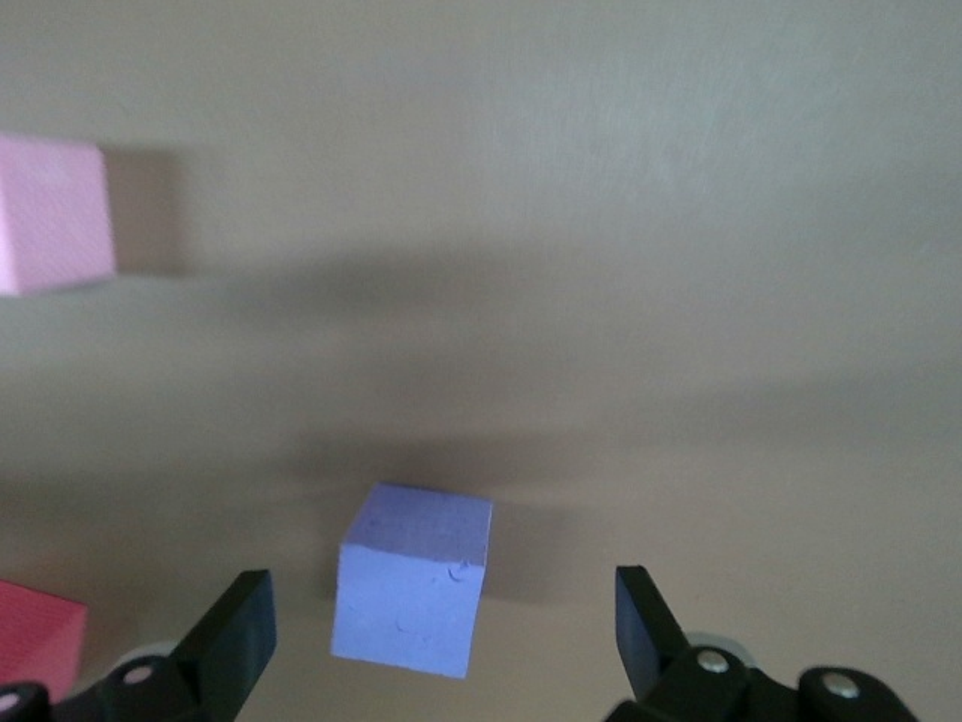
wrist frame vert delta from the gripper axis to the pink block at x=54, y=209 - 114mm up
L/R offset from the fingertips to the pink block at x=54, y=209 - 169mm to the left
L/R of the purple cube at x=415, y=542 w.r.t. gripper - left
distance camera to the purple cube at x=415, y=542 - 254mm
